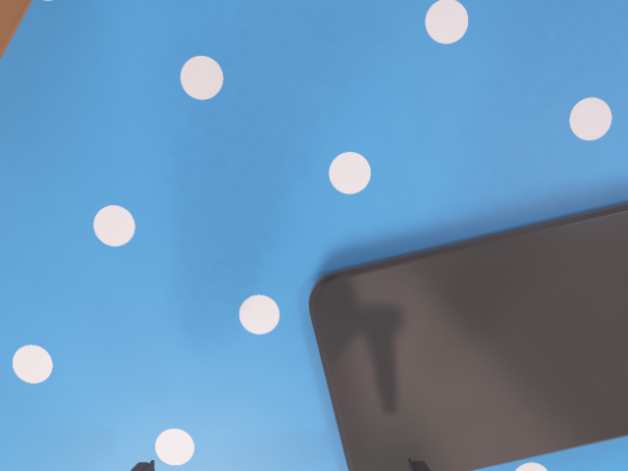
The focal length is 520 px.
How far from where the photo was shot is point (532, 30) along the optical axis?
0.166 metres

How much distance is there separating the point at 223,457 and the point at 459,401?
0.084m

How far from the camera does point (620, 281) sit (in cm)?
16.8

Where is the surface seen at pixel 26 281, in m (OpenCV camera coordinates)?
(-0.096, 0.015, 0.175)

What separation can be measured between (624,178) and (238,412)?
152 millimetres

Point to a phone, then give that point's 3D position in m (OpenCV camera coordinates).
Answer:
[481,346], at (0.054, 0.036, 0.170)

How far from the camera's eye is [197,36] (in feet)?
0.544

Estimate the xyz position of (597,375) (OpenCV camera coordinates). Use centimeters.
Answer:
(9.3, 4.6, 17.2)

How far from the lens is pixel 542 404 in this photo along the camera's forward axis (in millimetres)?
173

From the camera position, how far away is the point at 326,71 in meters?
0.167

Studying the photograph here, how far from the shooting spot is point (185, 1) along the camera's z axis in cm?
16.4

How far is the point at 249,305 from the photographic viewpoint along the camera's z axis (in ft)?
0.580

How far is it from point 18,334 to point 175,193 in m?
0.073

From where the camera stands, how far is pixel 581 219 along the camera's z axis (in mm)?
166

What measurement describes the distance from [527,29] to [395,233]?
0.076 metres
